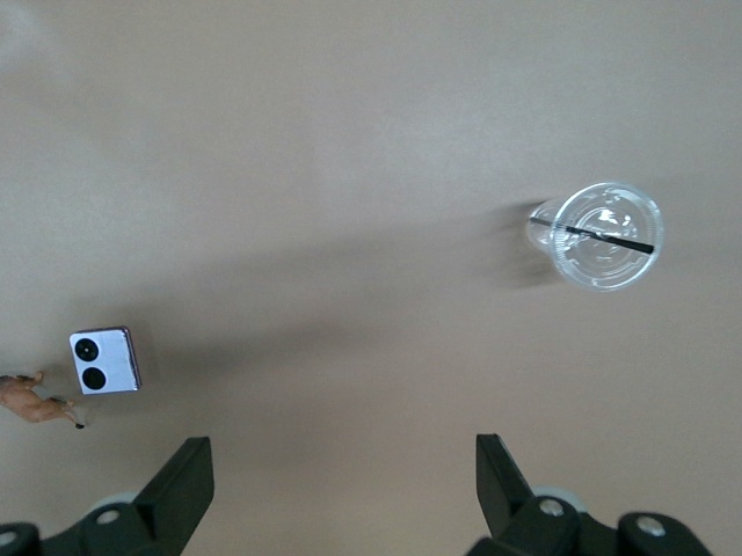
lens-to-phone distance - 575 mm
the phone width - 80 mm
